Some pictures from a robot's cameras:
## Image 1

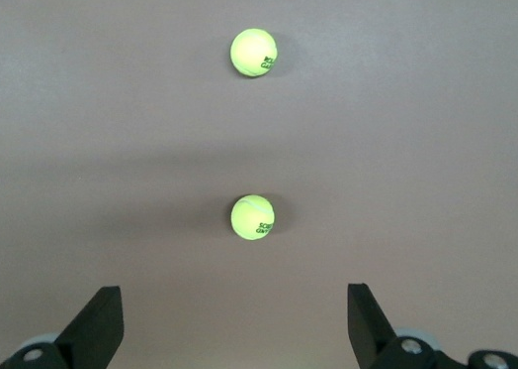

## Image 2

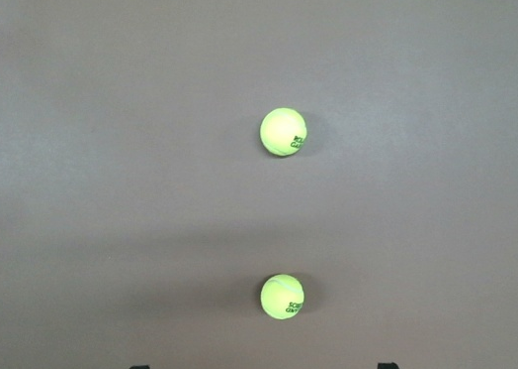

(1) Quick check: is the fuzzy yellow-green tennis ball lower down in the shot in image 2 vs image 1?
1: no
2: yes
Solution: 2
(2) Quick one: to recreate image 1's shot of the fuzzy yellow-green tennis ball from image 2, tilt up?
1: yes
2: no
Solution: 2
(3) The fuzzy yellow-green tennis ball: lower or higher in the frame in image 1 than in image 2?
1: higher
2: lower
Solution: 1
